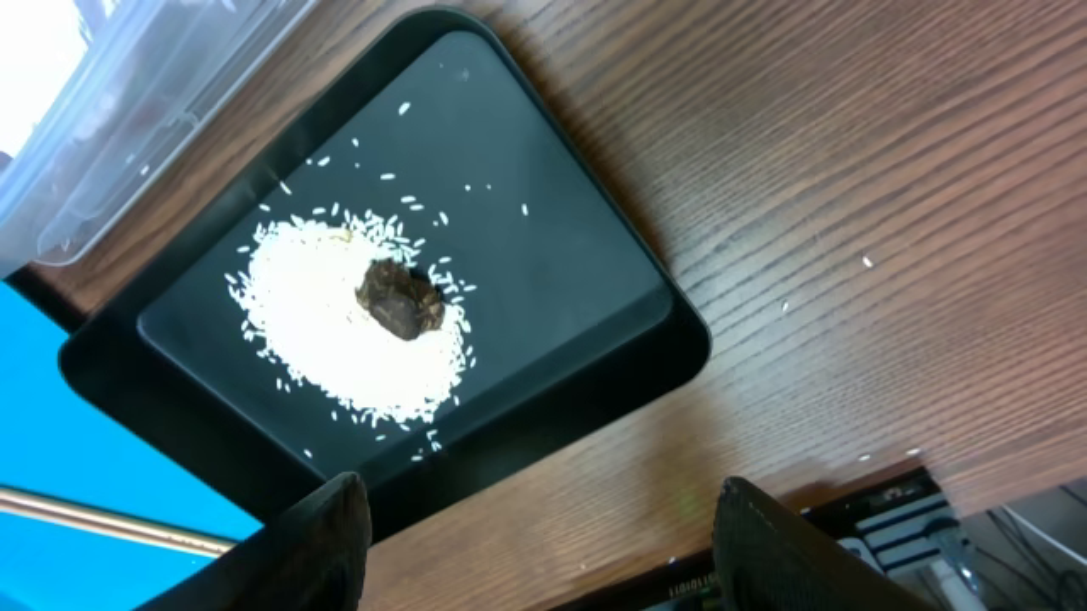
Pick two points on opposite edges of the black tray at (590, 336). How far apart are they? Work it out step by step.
True span ~ 19.8 cm
Edge pixels: (244, 171), (527, 462)
Apparent span = sqrt((527 - 244)**2 + (462 - 171)**2) = 406 px
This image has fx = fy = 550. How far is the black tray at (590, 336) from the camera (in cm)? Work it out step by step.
Distance from the camera = focal length * true span / apparent span = 550 * 19.8 / 406 = 26.8 cm
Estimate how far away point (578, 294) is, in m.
0.28
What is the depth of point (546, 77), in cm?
22.6
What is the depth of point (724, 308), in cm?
27.7
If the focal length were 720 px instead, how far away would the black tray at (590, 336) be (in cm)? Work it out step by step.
Distance from the camera = focal length * true span / apparent span = 720 * 19.8 / 406 = 35.1 cm
